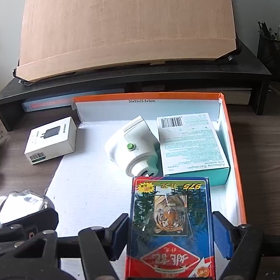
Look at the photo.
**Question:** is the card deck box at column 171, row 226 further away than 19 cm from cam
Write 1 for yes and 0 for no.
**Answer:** 0

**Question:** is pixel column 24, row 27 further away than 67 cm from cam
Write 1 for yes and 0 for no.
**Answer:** 0

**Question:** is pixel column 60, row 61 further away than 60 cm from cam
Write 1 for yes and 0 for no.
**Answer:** 0

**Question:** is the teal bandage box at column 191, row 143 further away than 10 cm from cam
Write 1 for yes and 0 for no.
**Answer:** 1

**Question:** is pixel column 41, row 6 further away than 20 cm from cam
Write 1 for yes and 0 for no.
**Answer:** 1

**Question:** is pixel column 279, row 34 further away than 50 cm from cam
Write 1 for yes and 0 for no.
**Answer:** 0

